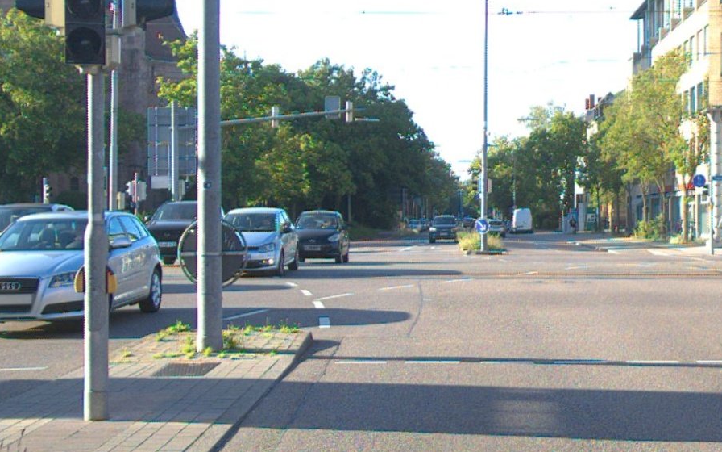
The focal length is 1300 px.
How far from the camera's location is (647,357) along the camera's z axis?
12.5 meters

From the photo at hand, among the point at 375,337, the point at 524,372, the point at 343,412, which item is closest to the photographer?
the point at 343,412

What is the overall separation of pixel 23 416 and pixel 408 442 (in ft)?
10.1

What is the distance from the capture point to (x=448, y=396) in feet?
33.2

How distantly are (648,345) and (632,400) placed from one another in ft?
12.3

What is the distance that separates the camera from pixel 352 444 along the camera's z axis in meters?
8.36

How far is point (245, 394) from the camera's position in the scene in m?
10.5

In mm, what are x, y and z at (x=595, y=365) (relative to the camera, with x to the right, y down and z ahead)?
(2184, 1244, 12023)

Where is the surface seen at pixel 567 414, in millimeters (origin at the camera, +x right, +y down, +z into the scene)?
(1511, 1312, 9440)

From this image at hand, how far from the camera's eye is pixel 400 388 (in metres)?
10.7

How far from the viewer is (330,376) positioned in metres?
11.6

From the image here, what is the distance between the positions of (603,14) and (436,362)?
1751cm

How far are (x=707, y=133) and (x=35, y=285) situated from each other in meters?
61.9

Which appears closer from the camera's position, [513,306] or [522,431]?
[522,431]

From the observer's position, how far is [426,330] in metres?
15.5

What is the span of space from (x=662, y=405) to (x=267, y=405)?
9.88 feet

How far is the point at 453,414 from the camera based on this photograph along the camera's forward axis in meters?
9.38

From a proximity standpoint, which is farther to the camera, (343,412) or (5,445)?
(343,412)

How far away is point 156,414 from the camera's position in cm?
962

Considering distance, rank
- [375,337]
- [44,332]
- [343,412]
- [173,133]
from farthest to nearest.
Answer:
[173,133], [44,332], [375,337], [343,412]

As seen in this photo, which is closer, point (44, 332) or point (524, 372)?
point (524, 372)

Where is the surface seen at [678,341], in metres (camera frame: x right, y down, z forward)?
(3.43, 1.20, 13.83)

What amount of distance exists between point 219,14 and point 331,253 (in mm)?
25997
